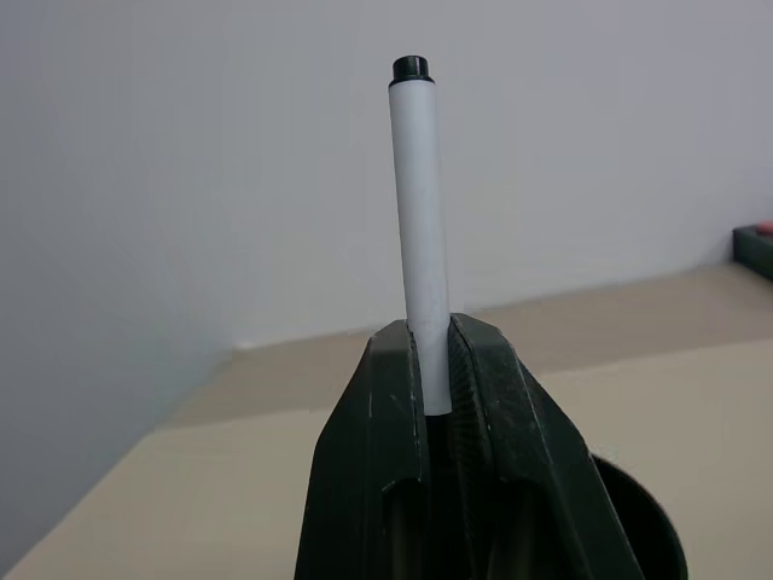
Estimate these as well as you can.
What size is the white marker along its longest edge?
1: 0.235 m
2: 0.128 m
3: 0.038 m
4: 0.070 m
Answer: 4: 0.070 m
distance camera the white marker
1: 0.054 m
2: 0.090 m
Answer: 2: 0.090 m
